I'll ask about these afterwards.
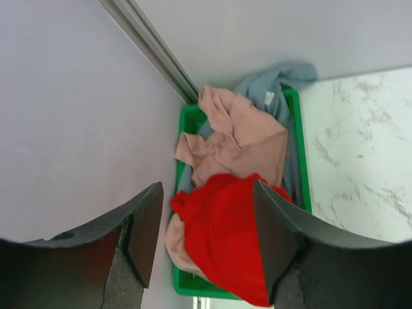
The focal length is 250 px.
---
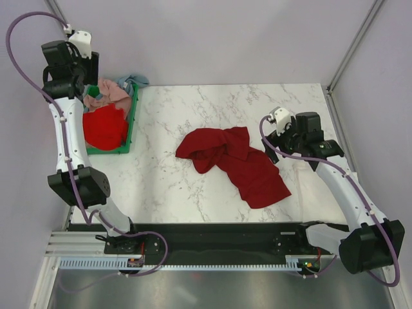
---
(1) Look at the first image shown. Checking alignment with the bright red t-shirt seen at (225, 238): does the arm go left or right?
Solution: Right.
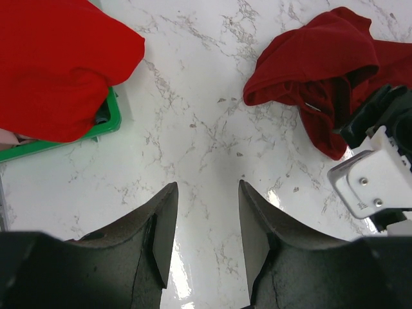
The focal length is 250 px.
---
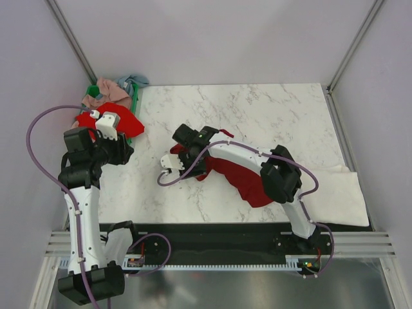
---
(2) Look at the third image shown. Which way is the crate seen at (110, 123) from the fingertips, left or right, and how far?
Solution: 12.6 cm to the left.
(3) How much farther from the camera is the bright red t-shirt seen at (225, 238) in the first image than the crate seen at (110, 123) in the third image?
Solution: 5.0 cm.
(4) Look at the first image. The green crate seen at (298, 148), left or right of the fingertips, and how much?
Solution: 16.1 cm to the right.
